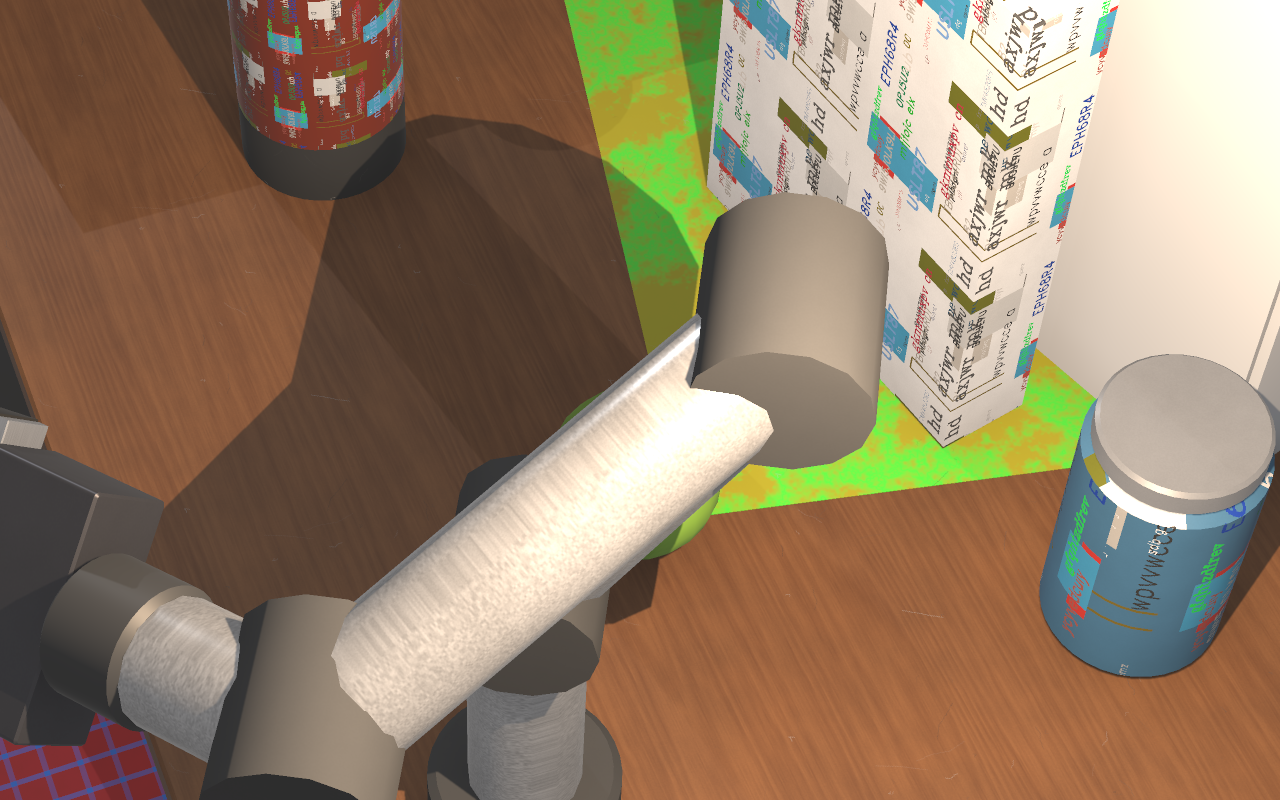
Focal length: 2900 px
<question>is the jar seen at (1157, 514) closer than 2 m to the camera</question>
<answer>yes</answer>
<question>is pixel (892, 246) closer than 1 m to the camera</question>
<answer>no</answer>
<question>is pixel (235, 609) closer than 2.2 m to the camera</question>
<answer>yes</answer>
